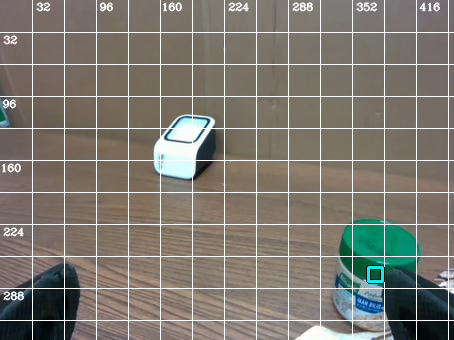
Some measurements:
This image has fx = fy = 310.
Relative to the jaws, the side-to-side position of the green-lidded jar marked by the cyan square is 4.4 inches right.
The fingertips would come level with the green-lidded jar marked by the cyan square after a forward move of 4.7 inches.
